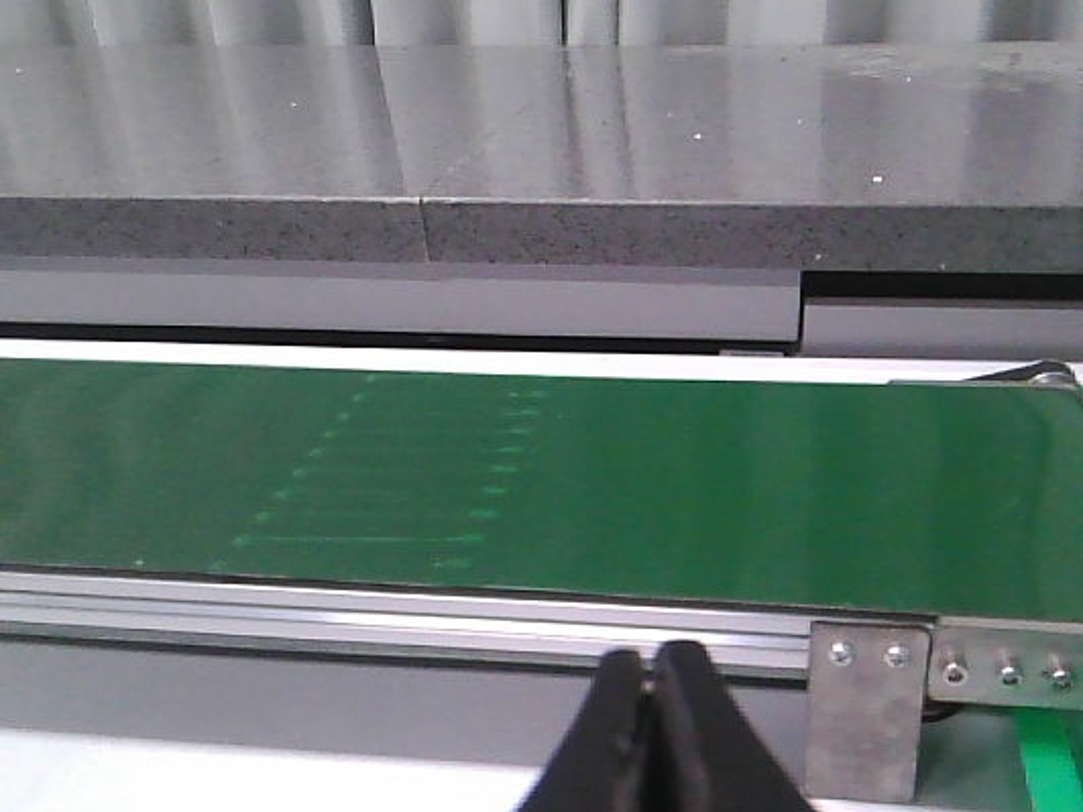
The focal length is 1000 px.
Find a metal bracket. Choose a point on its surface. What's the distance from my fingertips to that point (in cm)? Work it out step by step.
Where the fingertips would meet: pixel (670, 723), depth ≈ 11.7 cm
Metal bracket: pixel (866, 666), depth ≈ 28.9 cm
Ahead = object depth − fingertip depth = 28.9 − 11.7 = 17.2 cm
Right of the fingertips ≈ 6.1 cm
Down from the fingertips ≈ 3.1 cm
Straight-line distance = √(ahead² + right² + down²) = √(17.2² + 6.1² + 3.1²) = 18.5 cm
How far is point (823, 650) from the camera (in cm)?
29.0
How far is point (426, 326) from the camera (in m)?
0.625
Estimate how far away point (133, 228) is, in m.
0.603
